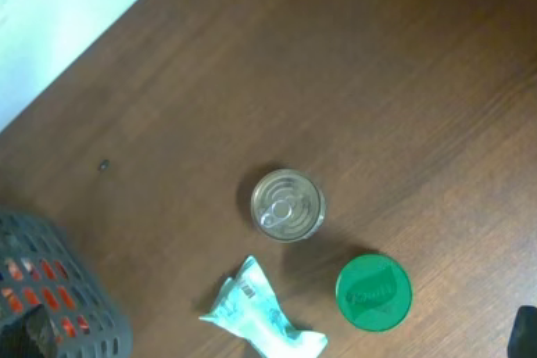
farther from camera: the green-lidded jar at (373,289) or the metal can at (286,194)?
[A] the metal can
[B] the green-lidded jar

A

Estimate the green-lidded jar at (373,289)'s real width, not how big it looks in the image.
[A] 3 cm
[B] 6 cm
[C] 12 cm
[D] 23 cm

B

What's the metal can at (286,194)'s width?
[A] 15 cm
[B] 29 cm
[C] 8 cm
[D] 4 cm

C

